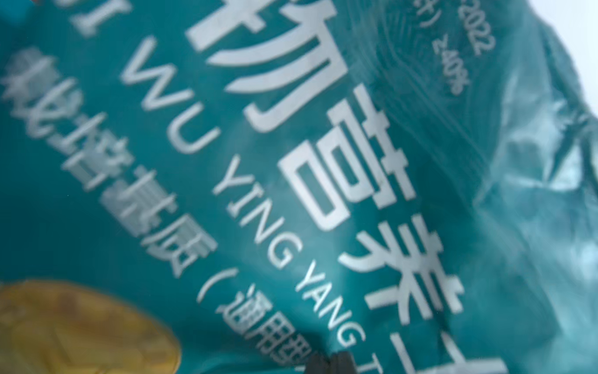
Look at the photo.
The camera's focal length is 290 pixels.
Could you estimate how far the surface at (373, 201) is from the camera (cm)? 8.5 cm
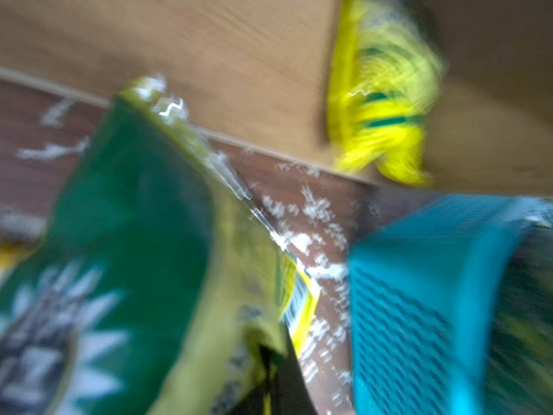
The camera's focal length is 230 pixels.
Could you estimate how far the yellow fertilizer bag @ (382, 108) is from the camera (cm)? 14.6 cm
